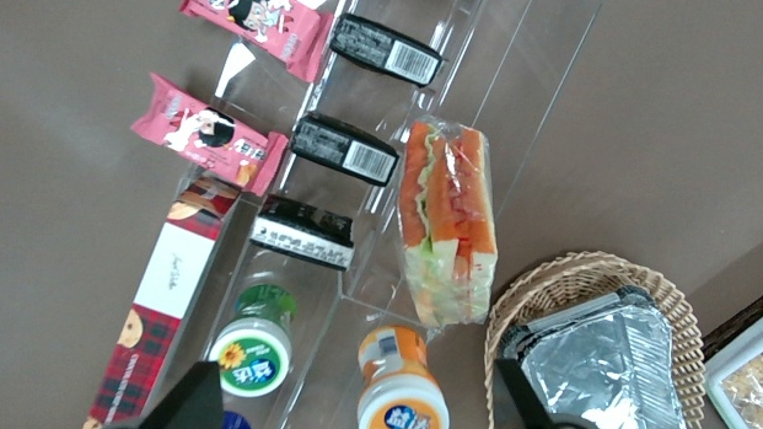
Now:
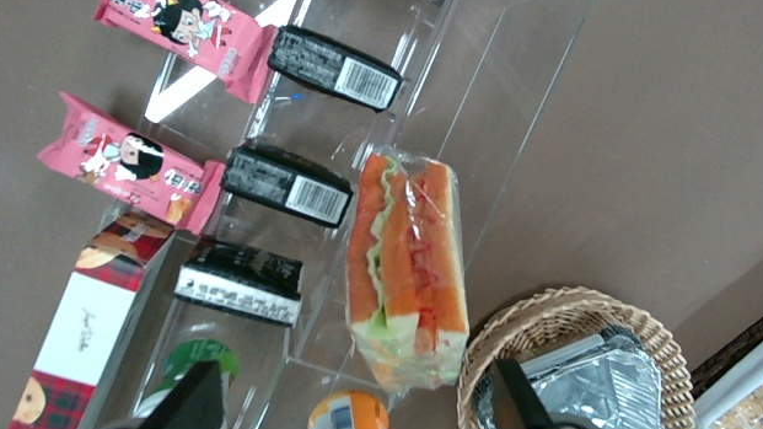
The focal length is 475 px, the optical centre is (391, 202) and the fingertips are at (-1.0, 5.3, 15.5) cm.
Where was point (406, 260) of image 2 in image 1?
[447, 203]
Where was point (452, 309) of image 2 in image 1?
[484, 236]
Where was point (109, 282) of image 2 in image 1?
[194, 231]
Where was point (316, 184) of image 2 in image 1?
[368, 149]
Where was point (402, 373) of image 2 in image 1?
[440, 301]
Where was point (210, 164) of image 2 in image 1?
[273, 134]
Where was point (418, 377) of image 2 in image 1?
[453, 309]
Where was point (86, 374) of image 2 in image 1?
[174, 308]
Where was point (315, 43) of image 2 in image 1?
[369, 29]
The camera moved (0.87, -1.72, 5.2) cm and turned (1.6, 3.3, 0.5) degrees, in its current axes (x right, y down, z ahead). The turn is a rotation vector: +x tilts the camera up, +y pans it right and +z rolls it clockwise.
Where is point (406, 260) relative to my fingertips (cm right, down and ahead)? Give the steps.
Match in image 1: (447, 203)
Lens distortion: small
Corrected for the turn = (447, 203) rotated by (-1.6, -3.3, -0.5) degrees = (419, 216)
Disparity in y = 216 - 260 = -44 px
Pixels from centre = 216 - 202 = 14 px
Depth = (focal length × move down - pixels from centre × move ahead) / disparity = (475 × (-1.72) - 14 × 5.2) / (-44) = (-817 - 72.8) / (-44) = -889.8 / (-44) = 20.2 cm
Right of the camera = (x - centre x) × depth / focal length = (406 - 391) × 20.2 / 475 = 0.6 cm
Down from the camera = (y - centre y) × depth / focal length = (260 - 202) × 20.2 / 475 = 2.5 cm
From the fingertips = (right, down, depth) - fingertips = (0.6, 2.5, 20.2) - (-1.0, 5.3, 15.5) = (1.6, -2.8, 4.7) cm
Would the fingertips close on that exact spot? no
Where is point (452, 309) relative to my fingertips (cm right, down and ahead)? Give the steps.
Match in image 1: (484, 236)
Lens distortion: small
Corrected for the turn = (484, 236) rotated by (-1.6, -3.3, -0.5) degrees = (456, 248)
Disparity in y = 248 - 309 = -61 px
Pixels from centre = 248 - 202 = 46 px
Depth = (focal length × move down - pixels from centre × move ahead) / disparity = (475 × (-1.72) - 46 × 5.2) / (-61) = (-817 - 239.2) / (-61) = -1056.2 / (-61) = 17.3 cm
Right of the camera = (x - centre x) × depth / focal length = (452 - 391) × 17.3 / 475 = 2.2 cm
Down from the camera = (y - centre y) × depth / focal length = (309 - 202) × 17.3 / 475 = 3.9 cm
From the fingertips = (right, down, depth) - fingertips = (2.2, 3.9, 17.3) - (-1.0, 5.3, 15.5) = (3.2, -1.4, 1.8) cm
Would the fingertips close on that exact spot? no
